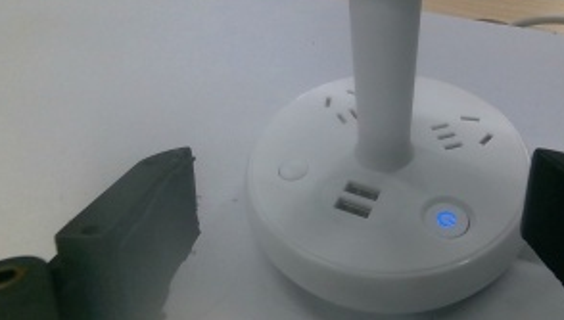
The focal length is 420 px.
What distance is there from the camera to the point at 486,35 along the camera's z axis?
26.7 cm

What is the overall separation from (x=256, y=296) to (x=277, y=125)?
73 mm

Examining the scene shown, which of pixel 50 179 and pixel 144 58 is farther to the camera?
pixel 144 58

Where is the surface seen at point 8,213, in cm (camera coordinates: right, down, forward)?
(-13.5, 2.6, 22.1)

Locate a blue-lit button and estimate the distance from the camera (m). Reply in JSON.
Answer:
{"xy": [447, 219], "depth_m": 0.140}

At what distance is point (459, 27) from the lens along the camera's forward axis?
27.9 centimetres

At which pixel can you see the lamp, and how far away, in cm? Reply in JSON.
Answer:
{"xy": [386, 192], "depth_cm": 15.2}

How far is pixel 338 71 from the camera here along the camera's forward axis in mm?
263

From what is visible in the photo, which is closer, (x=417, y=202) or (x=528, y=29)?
(x=417, y=202)

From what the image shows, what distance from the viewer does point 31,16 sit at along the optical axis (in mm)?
403

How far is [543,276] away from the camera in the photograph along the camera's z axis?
0.488 ft

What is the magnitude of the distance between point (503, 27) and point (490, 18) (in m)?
0.054

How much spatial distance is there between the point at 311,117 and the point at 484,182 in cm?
7.9

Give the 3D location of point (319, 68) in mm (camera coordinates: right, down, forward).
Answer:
(25, -61, 270)

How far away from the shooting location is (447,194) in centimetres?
14.7

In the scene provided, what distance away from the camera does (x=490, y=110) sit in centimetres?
17.4

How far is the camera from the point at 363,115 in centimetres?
15.0

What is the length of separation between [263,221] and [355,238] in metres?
0.035

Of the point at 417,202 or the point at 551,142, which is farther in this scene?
the point at 551,142
